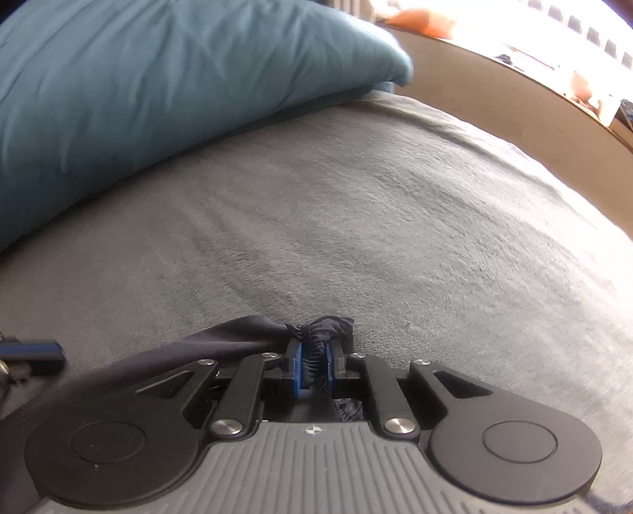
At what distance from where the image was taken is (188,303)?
0.543 ft

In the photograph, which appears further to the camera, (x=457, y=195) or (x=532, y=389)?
(x=457, y=195)

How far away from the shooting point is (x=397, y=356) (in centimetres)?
15.5

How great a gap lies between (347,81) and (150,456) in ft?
1.282

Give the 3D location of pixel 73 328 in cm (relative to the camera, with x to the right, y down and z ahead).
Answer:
(-15.7, 3.9, 14.1)

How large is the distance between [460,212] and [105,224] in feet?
1.035

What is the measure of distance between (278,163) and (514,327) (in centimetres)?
24.7

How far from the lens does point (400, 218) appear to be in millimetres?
231

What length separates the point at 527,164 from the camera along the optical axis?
34.7 centimetres

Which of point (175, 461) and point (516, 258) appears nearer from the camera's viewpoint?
point (175, 461)

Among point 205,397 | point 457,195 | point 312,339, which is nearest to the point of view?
point 205,397

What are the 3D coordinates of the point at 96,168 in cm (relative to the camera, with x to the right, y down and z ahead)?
(-17.7, -8.2, 18.1)

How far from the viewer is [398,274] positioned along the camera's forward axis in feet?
0.634

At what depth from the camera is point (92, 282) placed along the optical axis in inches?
6.48

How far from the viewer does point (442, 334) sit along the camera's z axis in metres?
0.165

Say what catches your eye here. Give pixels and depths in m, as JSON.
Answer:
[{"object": "grey blanket", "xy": [356, 218], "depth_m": 0.226}]

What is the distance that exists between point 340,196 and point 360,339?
130 mm

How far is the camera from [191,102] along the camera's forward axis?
21.1 cm
